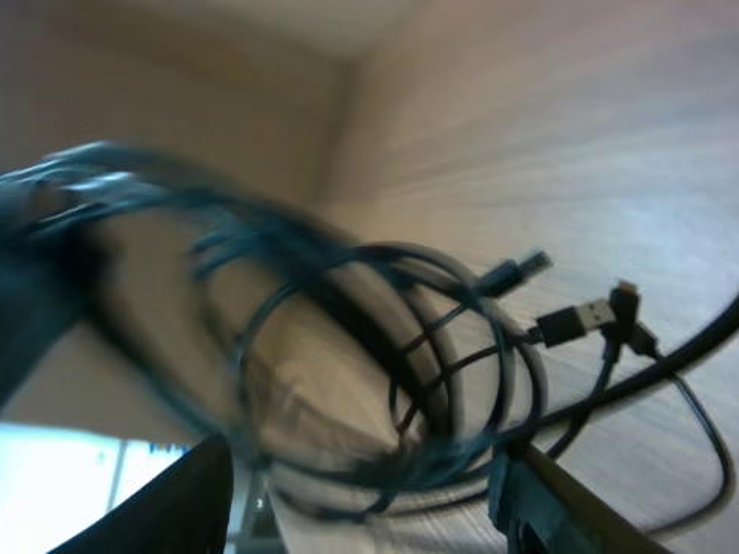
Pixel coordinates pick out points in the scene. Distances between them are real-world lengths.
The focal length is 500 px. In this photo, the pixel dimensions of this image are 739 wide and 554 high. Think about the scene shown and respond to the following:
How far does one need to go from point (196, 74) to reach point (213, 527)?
3.000 ft

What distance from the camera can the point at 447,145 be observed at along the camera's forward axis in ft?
1.734

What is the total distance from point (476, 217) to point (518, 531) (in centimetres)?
38.6

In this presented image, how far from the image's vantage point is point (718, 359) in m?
0.240

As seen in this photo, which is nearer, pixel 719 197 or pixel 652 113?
pixel 719 197

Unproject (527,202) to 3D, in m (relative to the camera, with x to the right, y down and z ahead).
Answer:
(0.124, -0.059, 0.392)

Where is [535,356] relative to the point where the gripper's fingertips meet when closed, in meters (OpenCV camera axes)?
(0.116, 0.021, 0.254)

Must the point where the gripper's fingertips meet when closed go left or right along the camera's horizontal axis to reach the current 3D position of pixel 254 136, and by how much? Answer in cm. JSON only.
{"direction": "left", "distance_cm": 20.9}

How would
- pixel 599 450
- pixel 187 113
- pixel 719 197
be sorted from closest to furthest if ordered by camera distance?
pixel 719 197 < pixel 599 450 < pixel 187 113

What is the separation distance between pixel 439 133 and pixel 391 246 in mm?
143

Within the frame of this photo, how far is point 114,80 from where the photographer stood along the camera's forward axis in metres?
0.822

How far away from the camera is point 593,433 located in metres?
0.296

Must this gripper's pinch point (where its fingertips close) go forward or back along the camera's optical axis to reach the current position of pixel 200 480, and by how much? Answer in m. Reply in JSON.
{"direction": "back", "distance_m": 0.019}

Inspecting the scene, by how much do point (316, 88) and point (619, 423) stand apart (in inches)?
32.38

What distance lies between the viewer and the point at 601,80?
346 mm

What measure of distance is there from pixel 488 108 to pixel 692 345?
297 mm

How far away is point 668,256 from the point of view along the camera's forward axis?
0.899ft

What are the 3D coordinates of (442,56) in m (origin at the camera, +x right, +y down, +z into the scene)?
(0.085, -0.257, 0.578)

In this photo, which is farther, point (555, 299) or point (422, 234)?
point (422, 234)

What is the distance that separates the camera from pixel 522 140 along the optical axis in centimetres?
41.2

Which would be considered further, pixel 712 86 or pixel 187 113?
pixel 187 113

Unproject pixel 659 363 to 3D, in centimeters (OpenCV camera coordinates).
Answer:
(15.0, 4.5, 25.6)

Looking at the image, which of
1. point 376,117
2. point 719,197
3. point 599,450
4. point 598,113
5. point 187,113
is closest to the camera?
point 719,197

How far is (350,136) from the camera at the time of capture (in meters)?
0.834

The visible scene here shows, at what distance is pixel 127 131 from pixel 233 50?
9.15 inches

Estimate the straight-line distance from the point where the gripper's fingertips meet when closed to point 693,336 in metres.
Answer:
0.226

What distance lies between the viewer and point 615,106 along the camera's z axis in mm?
330
